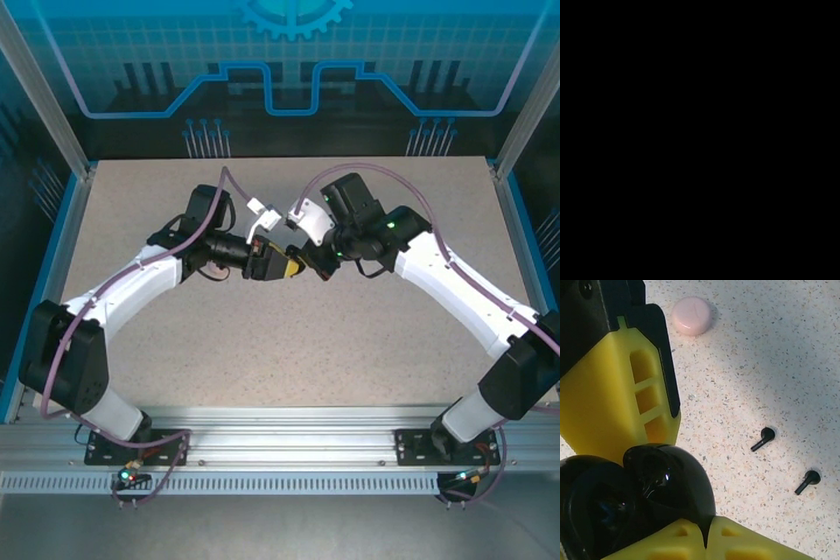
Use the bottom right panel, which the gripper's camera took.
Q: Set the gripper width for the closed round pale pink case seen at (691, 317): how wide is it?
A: 1.9 inches
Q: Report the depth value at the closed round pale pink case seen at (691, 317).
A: 13.4 inches
